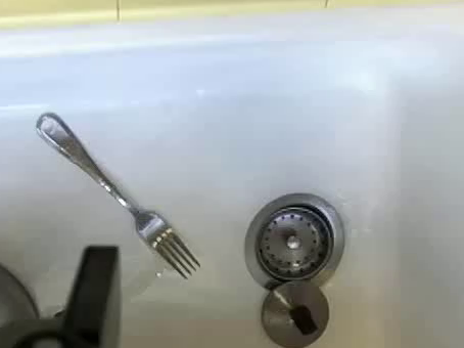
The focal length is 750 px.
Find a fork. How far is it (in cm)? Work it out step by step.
Position in the image: (100, 182)
Endpoints: (41, 114), (193, 271)
Span in pixels = √((193 - 41)² + (271 - 114)²) = 219 px
Actual span ≈ 22.2 cm
Depth = focal length · actual span / span in pixels = 750 · 22.2 / 219 = 76.0 cm
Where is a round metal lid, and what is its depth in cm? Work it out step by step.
Position in the image: (283, 330)
Endpoints: (261, 314), (329, 314)
Span in pixels = 329 - 261 = 68 px
Actual span ≈ 7.4 cm
Depth = focal length · actual span / span in pixels = 750 · 7.4 / 68 = 81.6 cm
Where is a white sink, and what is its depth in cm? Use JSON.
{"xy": [449, 134], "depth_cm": 72.3}
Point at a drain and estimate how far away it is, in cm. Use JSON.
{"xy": [279, 237], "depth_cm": 79.2}
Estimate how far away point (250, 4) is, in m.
0.562
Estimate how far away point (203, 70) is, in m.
0.733
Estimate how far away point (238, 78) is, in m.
0.743
